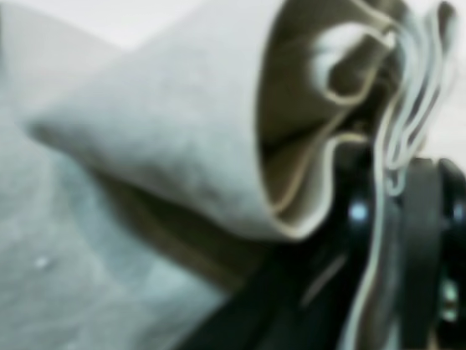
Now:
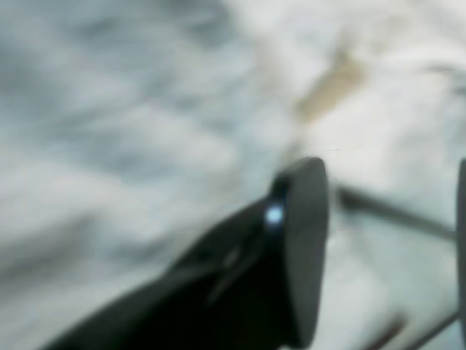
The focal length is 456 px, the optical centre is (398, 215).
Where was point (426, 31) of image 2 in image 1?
out of view
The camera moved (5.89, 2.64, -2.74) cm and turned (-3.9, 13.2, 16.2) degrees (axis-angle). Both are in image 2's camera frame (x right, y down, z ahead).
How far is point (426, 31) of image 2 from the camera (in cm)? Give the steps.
Match in image 1: out of view, so can't triangulate
Estimated depth: about 25.2 cm
